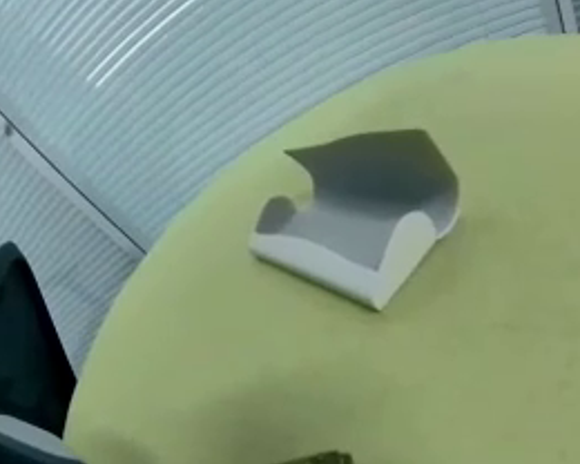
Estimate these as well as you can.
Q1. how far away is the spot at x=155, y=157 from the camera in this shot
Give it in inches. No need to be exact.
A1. 29 in.

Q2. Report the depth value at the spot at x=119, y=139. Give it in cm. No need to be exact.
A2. 71 cm.

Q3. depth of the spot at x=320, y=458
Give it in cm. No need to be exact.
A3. 13 cm.

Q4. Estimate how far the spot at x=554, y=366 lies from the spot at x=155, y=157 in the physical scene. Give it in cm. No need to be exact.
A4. 78 cm.

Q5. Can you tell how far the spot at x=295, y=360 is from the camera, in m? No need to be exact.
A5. 0.19 m.

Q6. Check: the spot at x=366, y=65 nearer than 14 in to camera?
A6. No.

